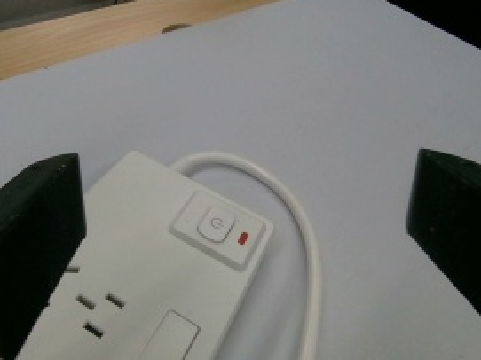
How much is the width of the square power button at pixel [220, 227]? Best guess: 3.6 cm.
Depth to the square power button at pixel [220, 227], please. Around 17.5 cm.
